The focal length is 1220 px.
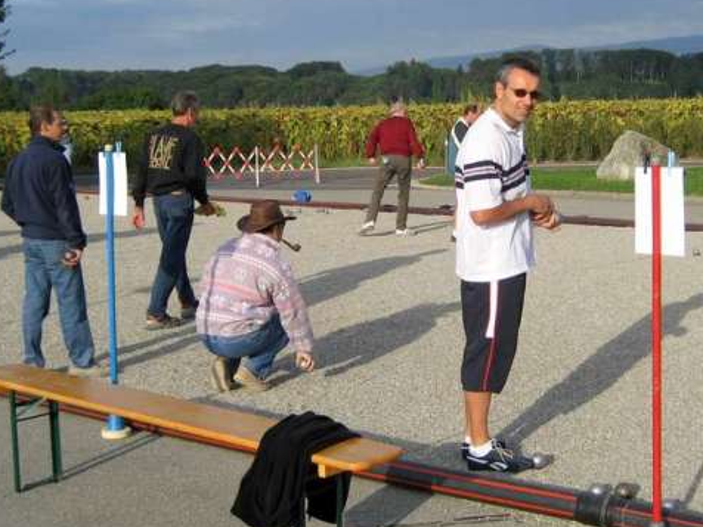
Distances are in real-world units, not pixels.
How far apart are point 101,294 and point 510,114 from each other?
23.4 feet

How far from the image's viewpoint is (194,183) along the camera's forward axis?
31.6ft

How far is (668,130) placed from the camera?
39639mm

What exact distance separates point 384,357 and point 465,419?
7.57ft

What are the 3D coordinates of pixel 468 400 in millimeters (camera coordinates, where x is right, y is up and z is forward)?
(565, -660, 5842)

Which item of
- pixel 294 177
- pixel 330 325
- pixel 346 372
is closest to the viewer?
pixel 346 372

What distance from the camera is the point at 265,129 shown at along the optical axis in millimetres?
45317

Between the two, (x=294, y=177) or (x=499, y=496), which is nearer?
(x=499, y=496)

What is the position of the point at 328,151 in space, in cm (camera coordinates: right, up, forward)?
(-85, 420, 4550)

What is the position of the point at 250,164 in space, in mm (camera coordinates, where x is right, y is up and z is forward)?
(-3466, 3407, 42056)

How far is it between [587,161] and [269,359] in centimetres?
3340

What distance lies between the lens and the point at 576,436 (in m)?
6.59

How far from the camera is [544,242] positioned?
15130 mm

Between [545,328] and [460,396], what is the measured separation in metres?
2.26

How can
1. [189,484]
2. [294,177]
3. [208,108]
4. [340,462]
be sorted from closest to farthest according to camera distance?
[340,462]
[189,484]
[294,177]
[208,108]

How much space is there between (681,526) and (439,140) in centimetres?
3991

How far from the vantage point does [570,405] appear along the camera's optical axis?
7.26m

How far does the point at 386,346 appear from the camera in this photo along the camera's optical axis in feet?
30.2

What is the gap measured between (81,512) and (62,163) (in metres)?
3.06

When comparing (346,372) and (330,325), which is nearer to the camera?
(346,372)

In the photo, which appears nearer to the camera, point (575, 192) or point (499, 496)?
point (499, 496)

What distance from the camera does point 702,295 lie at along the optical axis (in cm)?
1083

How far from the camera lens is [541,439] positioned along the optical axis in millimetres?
6568
